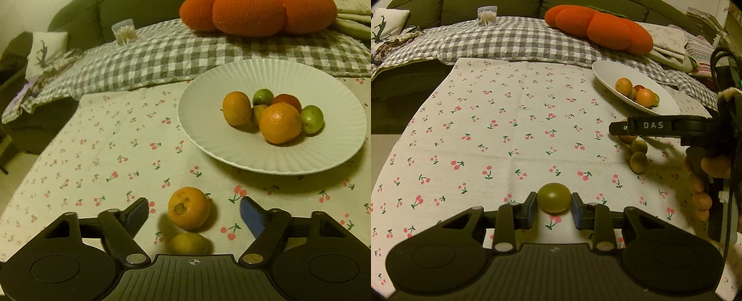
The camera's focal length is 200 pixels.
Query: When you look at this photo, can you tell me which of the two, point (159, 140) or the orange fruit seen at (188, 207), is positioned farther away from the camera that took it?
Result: point (159, 140)
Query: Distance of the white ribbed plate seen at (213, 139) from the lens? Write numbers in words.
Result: eighteen centimetres
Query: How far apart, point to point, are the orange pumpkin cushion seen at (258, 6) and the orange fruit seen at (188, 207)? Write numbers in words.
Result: thirty-two centimetres
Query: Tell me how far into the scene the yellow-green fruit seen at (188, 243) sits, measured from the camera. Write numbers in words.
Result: thirteen centimetres
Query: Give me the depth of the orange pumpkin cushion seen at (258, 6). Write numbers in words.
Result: twenty-four centimetres
